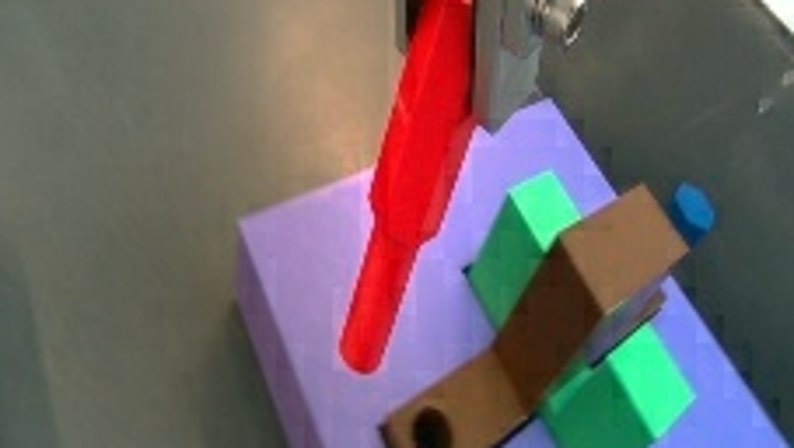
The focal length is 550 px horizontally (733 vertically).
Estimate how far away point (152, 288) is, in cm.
29.1
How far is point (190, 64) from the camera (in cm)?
37.5
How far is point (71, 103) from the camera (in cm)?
33.0
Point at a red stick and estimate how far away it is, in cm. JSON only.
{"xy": [431, 124], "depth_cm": 14.7}
